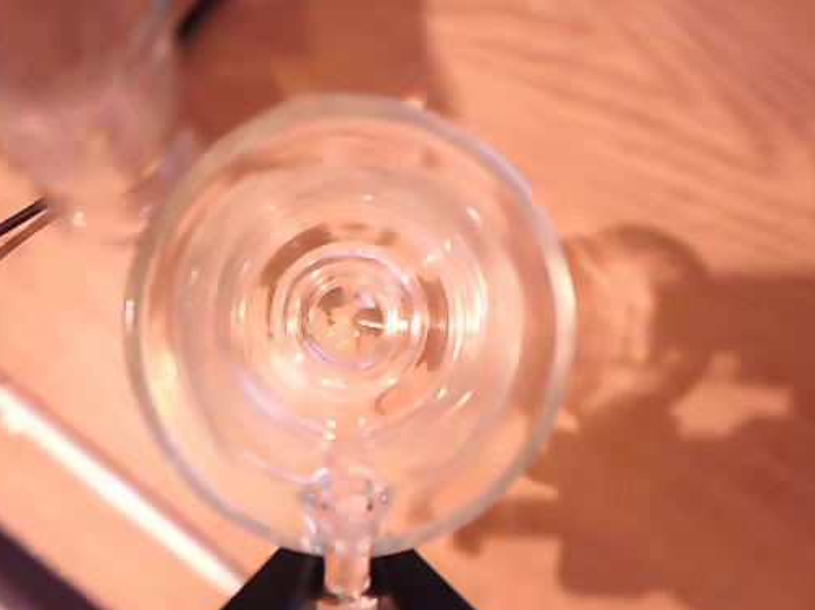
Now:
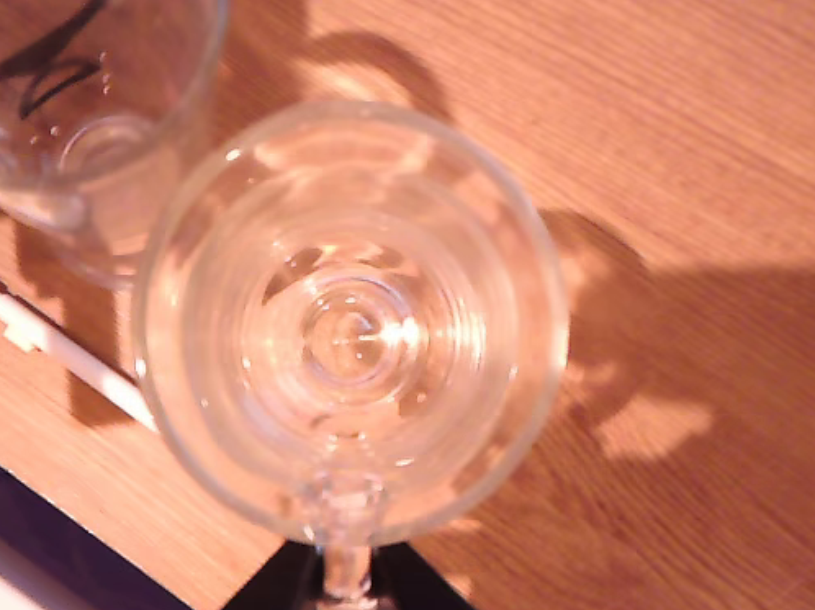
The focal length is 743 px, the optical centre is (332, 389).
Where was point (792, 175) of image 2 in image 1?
[609, 328]
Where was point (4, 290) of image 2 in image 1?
[9, 380]
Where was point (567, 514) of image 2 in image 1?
hidden
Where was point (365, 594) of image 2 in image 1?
moved
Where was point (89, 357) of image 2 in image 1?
[65, 439]
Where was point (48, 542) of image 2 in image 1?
[28, 581]
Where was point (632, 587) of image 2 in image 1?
out of view
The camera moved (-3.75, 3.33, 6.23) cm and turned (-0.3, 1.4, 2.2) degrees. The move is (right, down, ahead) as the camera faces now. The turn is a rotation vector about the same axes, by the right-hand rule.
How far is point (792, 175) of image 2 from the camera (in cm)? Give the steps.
Match in image 1: (609, 328)
Lens distortion: small
Without the rotation = (609, 328) rotated by (0.3, -1.4, -2.2) degrees = (586, 314)
Parallax in x = 586 − 792 = -206 px
Pixels from centre = 586 − 332 = 254 px
Depth = (focal length × move right − pixels from centre × move ahead) ÷ parallax = (743 × (-3.75) − 254 × 6.23) ÷ (-206) = (-2786.25 − 1582.42) ÷ (-206) = -4368.67 ÷ (-206) = 21.2 cm
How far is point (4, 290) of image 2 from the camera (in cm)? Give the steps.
Match in image 1: (9, 380)
Lens distortion: small
Without the rotation = (9, 380) rotated by (0.3, -1.4, -2.2) degrees = (-13, 389)
Parallax in y = 389 − 290 = 99 px
Pixels from centre = 389 − 389 = 0 px
Depth = (focal length × move down − pixels from centre × move ahead) ÷ parallax = (743 × 3.33 − 0 × 6.23) ÷ 99 = (2474.19 − 0) ÷ 99 = 2474.19 ÷ 99 = 25.0 cm
